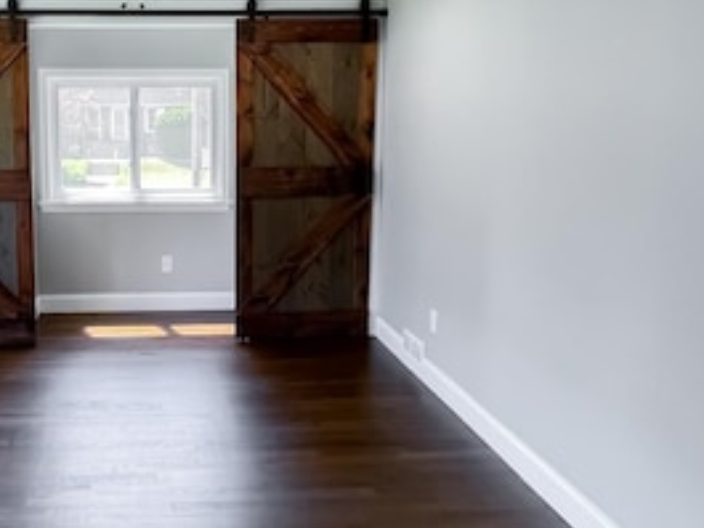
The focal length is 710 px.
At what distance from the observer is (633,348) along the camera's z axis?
8.79 ft

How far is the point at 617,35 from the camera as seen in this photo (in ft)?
8.64

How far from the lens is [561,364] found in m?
3.09

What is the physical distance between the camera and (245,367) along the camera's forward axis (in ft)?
14.5

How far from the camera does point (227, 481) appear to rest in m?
3.05

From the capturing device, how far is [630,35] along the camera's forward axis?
101 inches

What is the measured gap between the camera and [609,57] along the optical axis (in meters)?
2.67

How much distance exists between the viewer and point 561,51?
2.94m

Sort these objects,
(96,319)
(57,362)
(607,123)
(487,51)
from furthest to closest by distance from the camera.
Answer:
(96,319), (57,362), (487,51), (607,123)

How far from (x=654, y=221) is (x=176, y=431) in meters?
2.23

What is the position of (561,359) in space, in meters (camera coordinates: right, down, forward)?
(0.77, 0.36, 3.09)

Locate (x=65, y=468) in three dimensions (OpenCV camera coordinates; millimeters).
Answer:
(-1263, 903, 2985)

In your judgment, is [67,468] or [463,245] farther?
[463,245]

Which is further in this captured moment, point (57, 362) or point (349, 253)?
point (349, 253)

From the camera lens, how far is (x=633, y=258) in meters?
2.64

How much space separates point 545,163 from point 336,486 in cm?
159

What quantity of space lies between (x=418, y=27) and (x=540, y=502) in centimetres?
261

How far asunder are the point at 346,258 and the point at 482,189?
167cm

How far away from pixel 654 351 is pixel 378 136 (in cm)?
277

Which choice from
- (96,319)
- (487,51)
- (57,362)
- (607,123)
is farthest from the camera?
(96,319)

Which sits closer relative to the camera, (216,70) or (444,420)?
(444,420)

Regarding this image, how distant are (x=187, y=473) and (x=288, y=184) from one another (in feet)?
7.70

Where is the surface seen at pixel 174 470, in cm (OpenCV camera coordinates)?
(-79, 90, 307)
